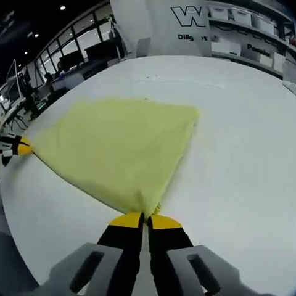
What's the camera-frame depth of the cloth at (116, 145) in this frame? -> About 7.3 inches.
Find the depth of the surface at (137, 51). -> About 69.8 inches.
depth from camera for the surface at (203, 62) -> About 21.3 inches.
